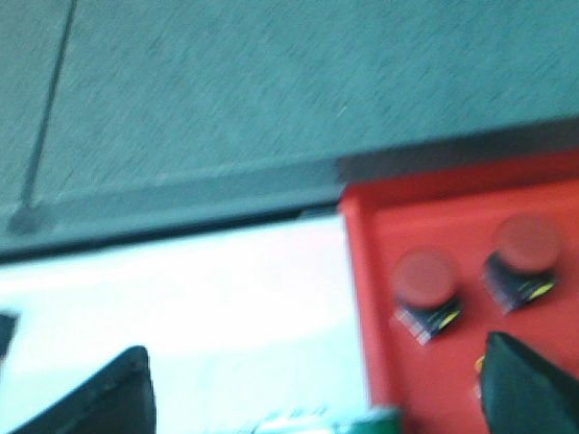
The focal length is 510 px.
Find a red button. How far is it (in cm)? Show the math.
Location: (425, 276)
Endpoints: (392, 278), (455, 278)
Apparent span = 455 - 392 = 63 px
Actual span ≈ 3.6 cm
Distance = focal length · actual span / apparent span = 510 · 3.6 / 63 = 29.1 cm
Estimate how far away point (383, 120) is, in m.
0.340
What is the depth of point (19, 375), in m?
0.409
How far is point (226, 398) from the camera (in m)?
0.368
